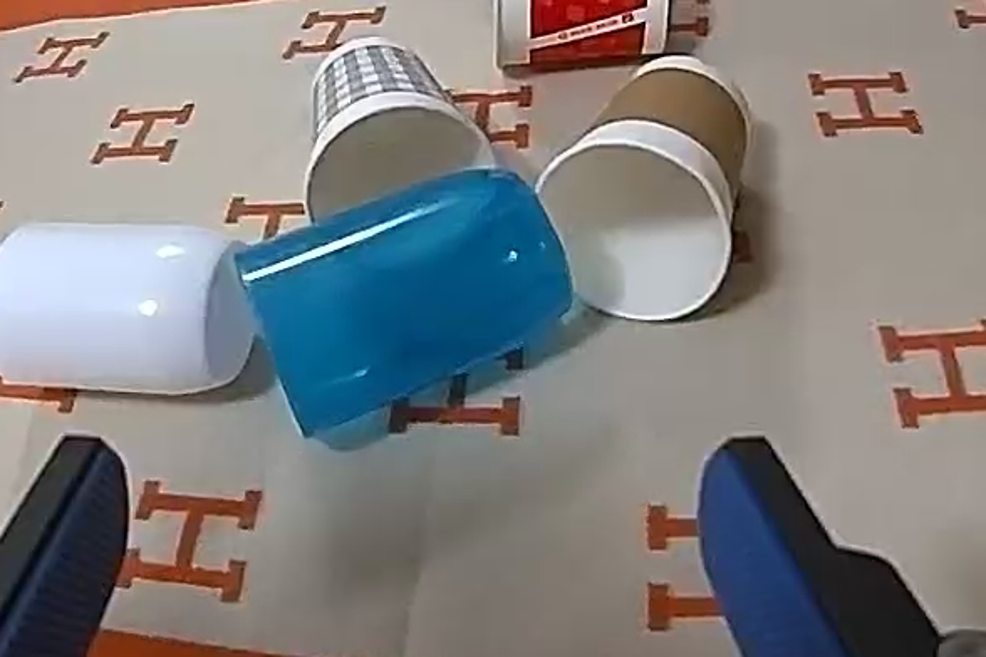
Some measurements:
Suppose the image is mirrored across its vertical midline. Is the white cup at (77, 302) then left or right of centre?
right
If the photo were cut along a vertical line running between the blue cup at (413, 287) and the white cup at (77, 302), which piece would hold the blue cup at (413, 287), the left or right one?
right
